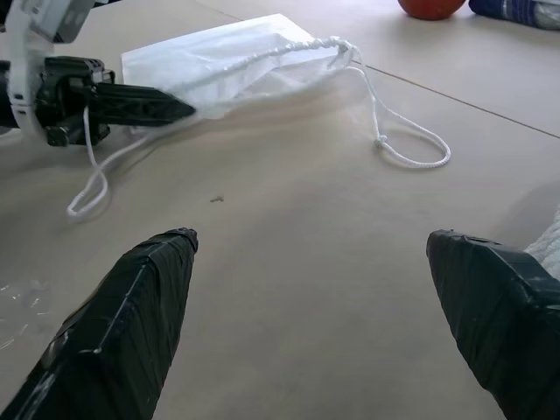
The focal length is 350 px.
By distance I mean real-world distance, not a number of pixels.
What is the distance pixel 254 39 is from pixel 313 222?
0.28 meters

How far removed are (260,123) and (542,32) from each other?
33.8cm

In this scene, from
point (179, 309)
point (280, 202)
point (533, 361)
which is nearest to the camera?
point (533, 361)

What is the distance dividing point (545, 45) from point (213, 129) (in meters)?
0.35

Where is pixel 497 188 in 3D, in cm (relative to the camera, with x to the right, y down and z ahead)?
(13.2, -1.3, 20.5)

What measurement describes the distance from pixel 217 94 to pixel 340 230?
0.581ft

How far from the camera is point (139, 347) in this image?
0.06m

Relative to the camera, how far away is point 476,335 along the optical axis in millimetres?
74

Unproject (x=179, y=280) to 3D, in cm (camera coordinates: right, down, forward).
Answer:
(-2.5, 1.8, 8.9)

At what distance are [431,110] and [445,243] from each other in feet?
0.69

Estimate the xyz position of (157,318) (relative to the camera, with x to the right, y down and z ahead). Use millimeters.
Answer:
(-25, 22, 71)

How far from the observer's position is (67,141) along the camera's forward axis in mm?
233

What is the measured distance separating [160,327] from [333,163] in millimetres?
187

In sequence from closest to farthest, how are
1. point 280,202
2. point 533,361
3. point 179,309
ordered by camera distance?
point 533,361
point 179,309
point 280,202

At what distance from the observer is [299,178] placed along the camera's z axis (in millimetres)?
232

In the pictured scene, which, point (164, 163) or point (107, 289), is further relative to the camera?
point (164, 163)

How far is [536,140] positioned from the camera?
0.23m

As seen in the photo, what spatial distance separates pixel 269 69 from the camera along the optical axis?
316 millimetres

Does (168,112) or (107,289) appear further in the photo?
(168,112)

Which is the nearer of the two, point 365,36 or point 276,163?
point 276,163

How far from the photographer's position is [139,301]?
62 millimetres

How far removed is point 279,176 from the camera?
236 millimetres

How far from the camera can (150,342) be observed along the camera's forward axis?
0.220ft
